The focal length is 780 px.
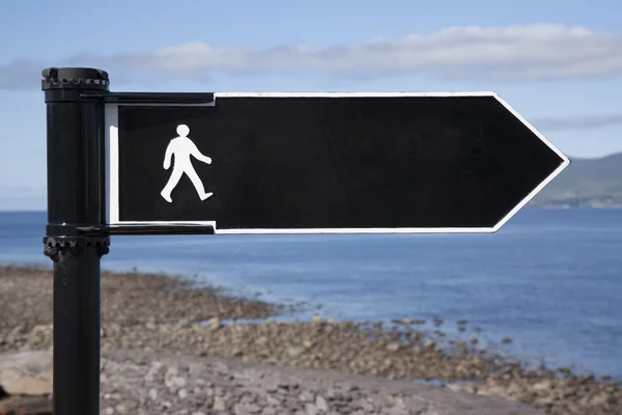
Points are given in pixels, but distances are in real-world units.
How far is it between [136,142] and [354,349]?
18.7 meters

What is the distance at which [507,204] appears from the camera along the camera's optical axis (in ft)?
6.75

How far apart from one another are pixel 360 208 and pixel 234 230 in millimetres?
333

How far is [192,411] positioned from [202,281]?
95.2ft

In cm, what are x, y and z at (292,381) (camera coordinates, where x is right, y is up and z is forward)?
(-34, -323, 1445)

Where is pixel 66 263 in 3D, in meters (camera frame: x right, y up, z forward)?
(-0.63, -0.14, 2.00)

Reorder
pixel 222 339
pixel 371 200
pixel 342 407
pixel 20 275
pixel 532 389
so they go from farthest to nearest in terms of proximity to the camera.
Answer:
pixel 20 275 → pixel 222 339 → pixel 532 389 → pixel 342 407 → pixel 371 200

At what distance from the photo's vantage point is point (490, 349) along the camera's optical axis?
22.2 meters

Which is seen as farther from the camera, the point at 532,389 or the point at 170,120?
the point at 532,389

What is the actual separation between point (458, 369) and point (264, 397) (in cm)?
854

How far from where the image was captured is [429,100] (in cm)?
207

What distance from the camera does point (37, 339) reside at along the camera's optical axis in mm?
19172

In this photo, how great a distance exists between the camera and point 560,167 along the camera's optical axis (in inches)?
80.4

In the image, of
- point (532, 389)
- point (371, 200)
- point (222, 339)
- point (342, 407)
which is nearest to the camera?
point (371, 200)

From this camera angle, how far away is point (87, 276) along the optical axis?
2.02m

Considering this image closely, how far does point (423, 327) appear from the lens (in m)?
25.5

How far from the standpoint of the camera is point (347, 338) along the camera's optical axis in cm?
2164

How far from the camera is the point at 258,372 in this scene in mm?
15133

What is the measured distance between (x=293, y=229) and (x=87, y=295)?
563 millimetres

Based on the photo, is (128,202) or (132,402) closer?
(128,202)

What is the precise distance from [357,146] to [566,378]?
61.5ft

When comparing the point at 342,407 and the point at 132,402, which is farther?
the point at 342,407

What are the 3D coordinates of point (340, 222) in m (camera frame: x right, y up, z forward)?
(0.08, -0.04, 2.03)
